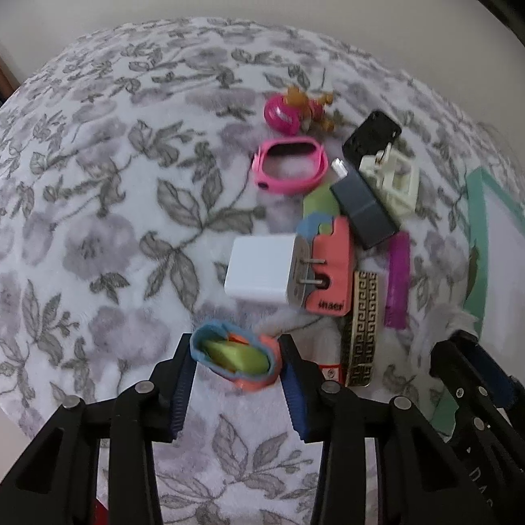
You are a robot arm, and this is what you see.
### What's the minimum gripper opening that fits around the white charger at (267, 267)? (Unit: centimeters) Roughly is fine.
roughly 5 cm

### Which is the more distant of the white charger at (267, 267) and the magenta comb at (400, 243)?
the magenta comb

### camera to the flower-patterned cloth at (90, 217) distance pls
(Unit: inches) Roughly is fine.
roughly 7 in

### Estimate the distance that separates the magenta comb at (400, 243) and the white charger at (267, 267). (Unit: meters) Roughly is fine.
roughly 0.12 m

